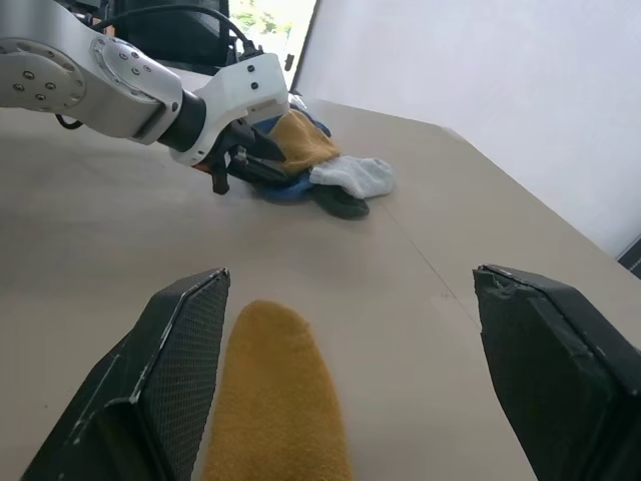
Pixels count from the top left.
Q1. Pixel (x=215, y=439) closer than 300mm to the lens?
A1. Yes

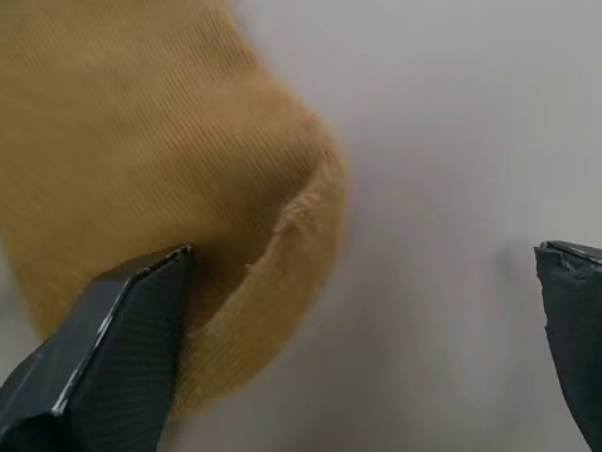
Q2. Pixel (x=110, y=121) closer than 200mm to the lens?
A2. Yes

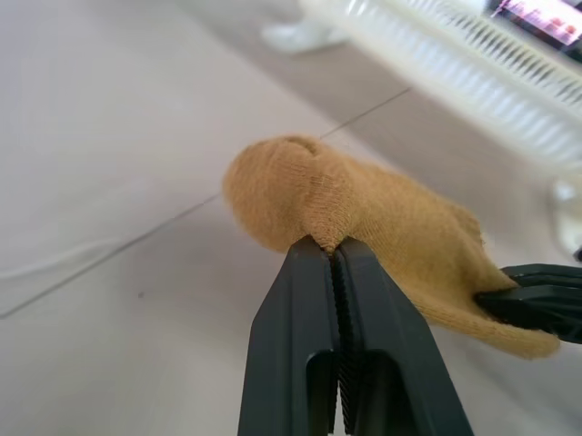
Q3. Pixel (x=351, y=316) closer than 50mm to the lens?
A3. No

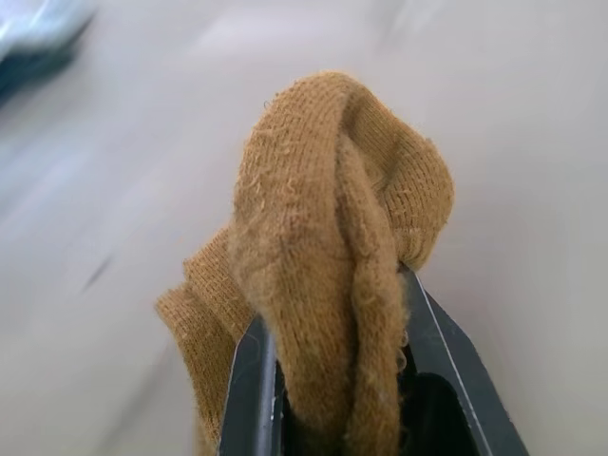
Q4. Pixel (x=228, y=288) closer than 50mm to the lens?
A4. No

